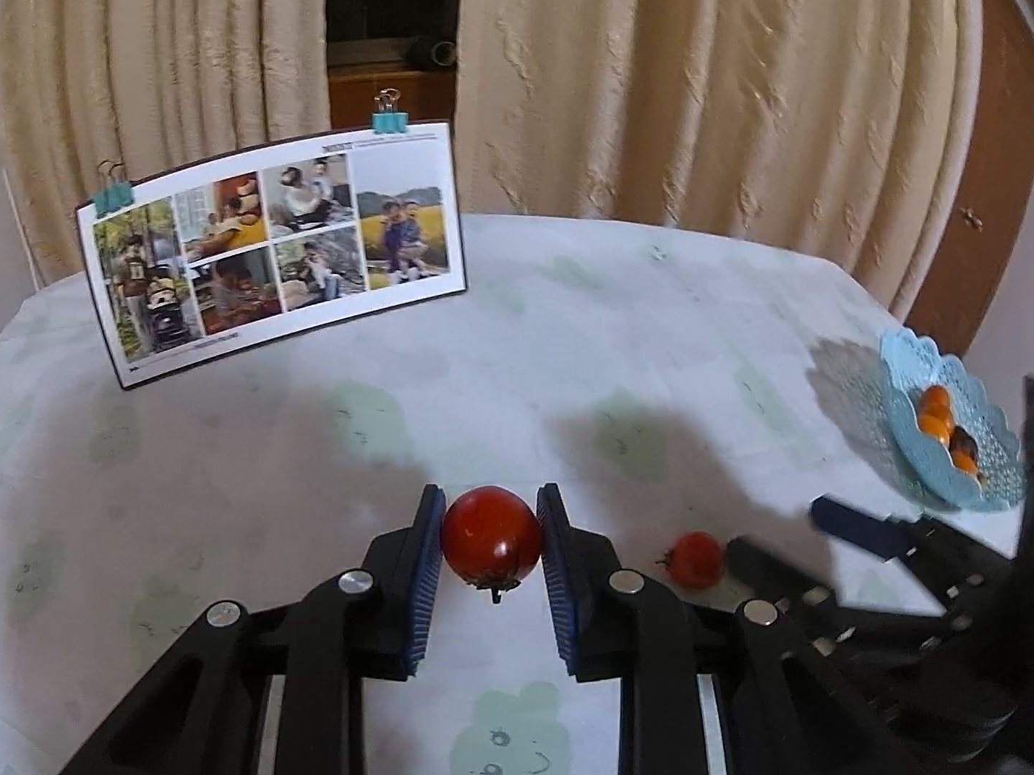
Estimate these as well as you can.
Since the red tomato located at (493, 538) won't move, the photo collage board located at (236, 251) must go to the right in the image to meet it.
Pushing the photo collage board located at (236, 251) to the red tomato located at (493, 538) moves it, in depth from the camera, closer
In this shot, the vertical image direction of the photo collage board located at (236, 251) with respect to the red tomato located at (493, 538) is up.
